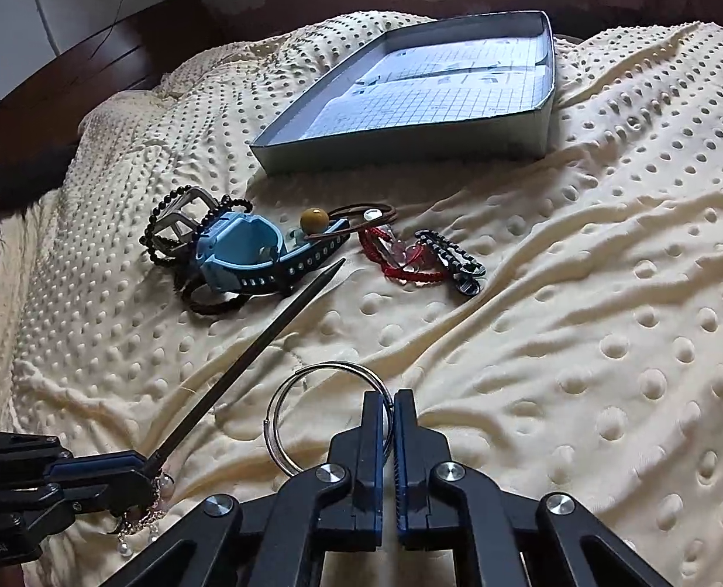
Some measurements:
Estimate depth: the point at [420, 361]. [cm]
=> 13.8 cm
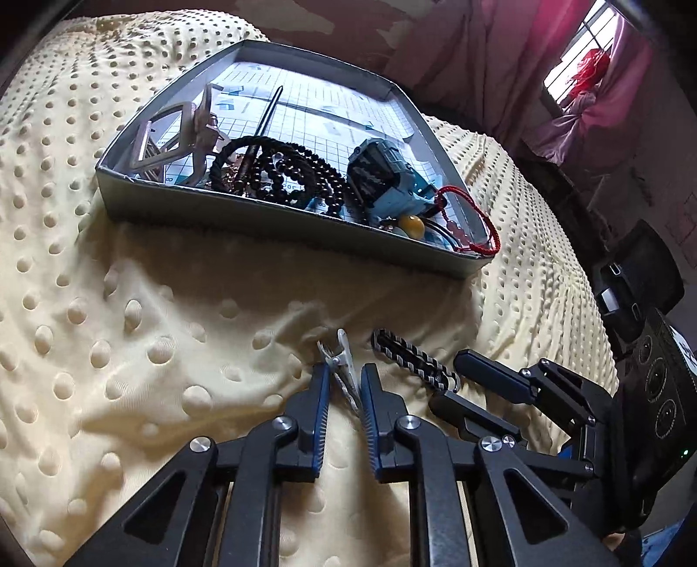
Estimate depth: the point at [131, 183]. [cm]
=> 7.7 cm
